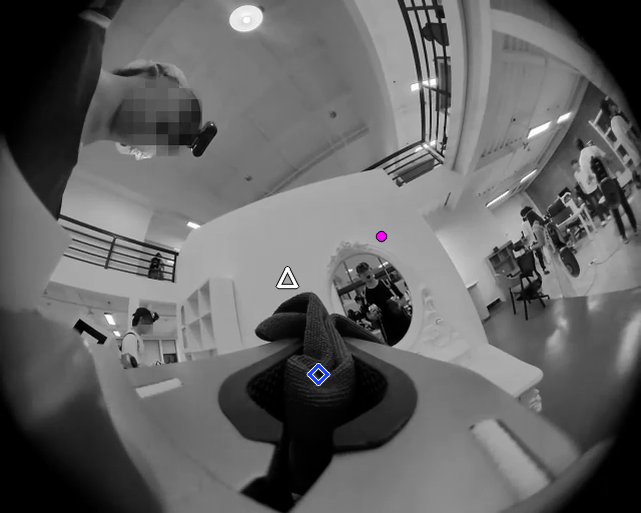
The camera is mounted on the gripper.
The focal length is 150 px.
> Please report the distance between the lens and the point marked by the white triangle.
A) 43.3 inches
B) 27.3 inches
A
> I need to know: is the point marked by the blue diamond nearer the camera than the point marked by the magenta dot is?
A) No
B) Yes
B
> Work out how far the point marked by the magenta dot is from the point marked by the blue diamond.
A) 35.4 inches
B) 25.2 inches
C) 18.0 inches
A
